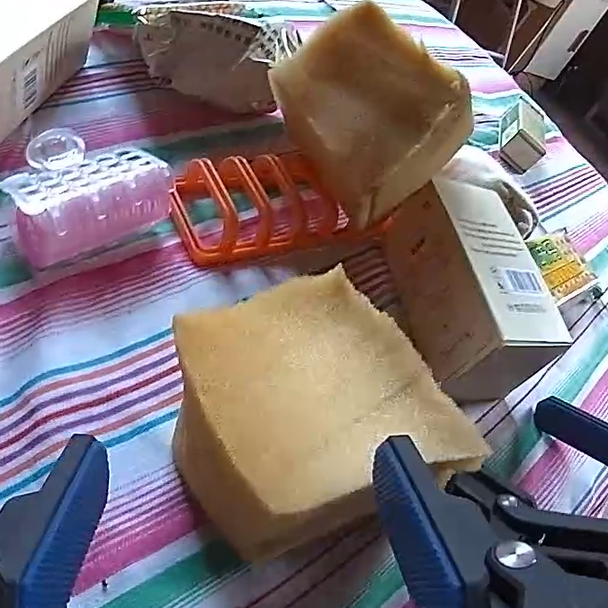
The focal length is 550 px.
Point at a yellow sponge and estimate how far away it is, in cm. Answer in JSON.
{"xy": [298, 377], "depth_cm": 15.9}
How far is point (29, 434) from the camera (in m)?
0.176
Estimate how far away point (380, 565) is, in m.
0.186
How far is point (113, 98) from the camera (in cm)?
29.4
